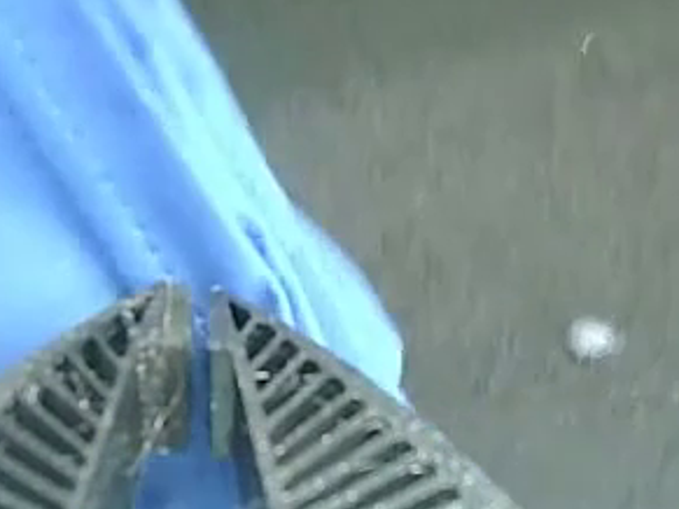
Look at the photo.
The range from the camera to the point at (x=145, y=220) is 0.129 m.
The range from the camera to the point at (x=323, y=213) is 0.187 m.
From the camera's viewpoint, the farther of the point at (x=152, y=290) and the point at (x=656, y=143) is the point at (x=656, y=143).
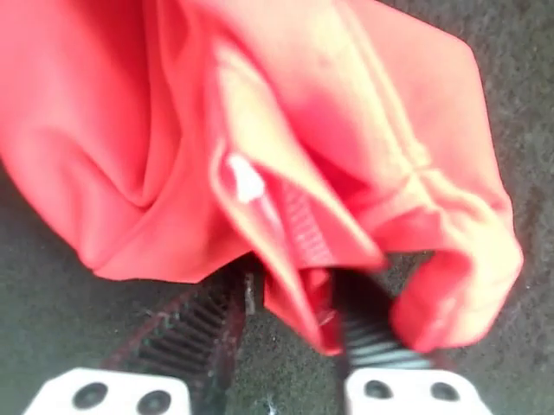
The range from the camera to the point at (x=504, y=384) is 0.154 m.
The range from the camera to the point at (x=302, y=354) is 0.153 m.
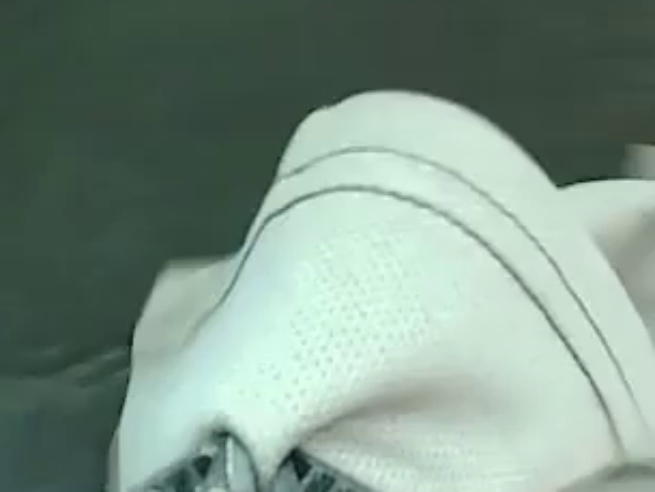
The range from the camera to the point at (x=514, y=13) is 0.302 m.
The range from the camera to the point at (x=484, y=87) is 0.298 m.
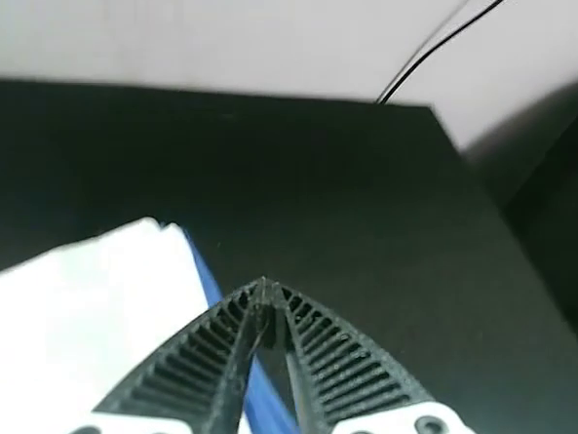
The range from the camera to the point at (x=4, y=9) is 0.244 m.
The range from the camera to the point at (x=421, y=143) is 0.379 m.
